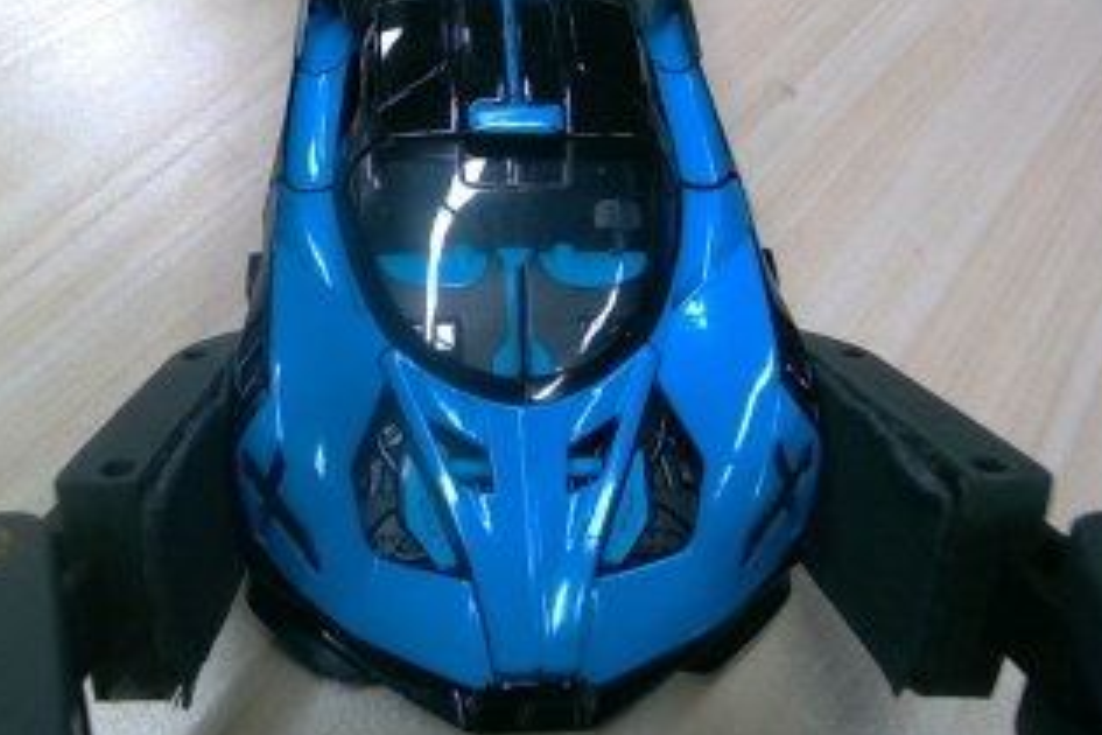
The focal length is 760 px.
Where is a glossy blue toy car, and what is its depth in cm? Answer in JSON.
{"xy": [530, 453], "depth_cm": 7.5}
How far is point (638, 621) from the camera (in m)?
0.080
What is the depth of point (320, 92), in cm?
9.7
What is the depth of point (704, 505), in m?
0.074
